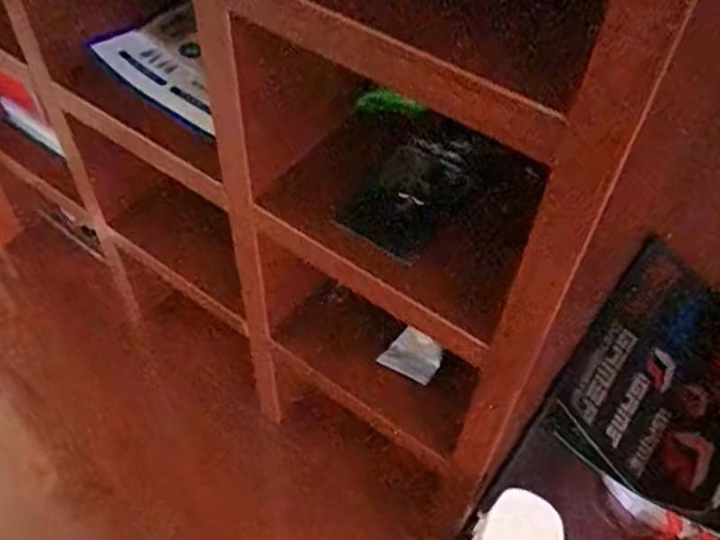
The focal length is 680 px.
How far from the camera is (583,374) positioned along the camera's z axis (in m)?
0.497

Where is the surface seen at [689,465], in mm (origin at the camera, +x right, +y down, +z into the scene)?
(231, 137, 478)

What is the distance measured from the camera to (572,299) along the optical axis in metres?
0.520

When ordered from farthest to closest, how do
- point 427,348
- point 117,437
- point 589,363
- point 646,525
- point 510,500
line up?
point 117,437, point 589,363, point 646,525, point 427,348, point 510,500

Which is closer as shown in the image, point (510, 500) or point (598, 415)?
point (510, 500)

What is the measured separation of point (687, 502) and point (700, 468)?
2.8 cm

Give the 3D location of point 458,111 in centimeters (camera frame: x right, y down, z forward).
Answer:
(5.7, -9.2, 39.6)

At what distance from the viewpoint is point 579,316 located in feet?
1.700

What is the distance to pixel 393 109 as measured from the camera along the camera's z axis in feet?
1.145

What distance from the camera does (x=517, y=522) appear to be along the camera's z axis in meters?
0.340

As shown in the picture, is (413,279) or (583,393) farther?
(583,393)

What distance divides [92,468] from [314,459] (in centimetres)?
19.6

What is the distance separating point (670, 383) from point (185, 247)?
14.89 inches

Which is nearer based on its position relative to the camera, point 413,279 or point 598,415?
point 413,279

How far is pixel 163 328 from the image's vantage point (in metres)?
0.566

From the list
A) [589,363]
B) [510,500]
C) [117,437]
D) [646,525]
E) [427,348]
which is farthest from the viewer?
[117,437]

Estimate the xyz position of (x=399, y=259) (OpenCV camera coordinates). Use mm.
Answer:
(24, -7, 413)

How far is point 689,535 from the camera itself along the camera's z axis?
45.1 cm

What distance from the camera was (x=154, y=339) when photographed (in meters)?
0.573

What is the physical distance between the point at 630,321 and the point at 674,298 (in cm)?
4.9

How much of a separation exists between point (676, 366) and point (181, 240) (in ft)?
1.267

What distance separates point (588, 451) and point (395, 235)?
214 mm

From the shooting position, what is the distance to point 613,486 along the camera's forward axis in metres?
0.466
